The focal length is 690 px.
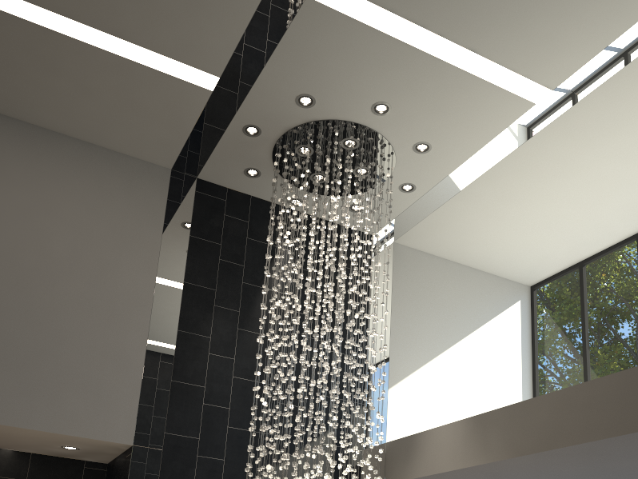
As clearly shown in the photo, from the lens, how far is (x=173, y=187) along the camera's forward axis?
792 centimetres

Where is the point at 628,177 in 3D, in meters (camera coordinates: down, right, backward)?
(-0.61, 3.23, -7.65)

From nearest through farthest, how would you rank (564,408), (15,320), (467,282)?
(564,408)
(15,320)
(467,282)

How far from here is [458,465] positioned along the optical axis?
6533 mm

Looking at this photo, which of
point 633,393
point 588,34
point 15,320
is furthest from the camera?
point 15,320

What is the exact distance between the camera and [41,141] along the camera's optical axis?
7432 millimetres

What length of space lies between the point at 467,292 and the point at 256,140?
364cm

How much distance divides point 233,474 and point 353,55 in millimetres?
4100

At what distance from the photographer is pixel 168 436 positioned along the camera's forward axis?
6.68 m

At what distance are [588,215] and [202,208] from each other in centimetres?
443

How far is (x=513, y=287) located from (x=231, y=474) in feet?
16.4

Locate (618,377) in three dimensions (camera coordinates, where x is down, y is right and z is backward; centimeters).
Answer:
(104, 229, -523)

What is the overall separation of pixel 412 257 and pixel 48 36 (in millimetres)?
4869

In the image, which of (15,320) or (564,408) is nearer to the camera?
(564,408)

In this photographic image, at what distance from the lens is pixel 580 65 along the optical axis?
6373 millimetres

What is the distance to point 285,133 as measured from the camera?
736cm

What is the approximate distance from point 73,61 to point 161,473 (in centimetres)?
387

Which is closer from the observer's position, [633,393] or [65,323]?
[633,393]

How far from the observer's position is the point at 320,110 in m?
7.04

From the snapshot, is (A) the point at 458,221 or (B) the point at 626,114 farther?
(A) the point at 458,221

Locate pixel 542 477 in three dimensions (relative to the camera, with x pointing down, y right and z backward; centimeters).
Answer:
(232, 224, -659)

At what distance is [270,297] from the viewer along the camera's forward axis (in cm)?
792

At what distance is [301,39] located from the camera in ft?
20.7
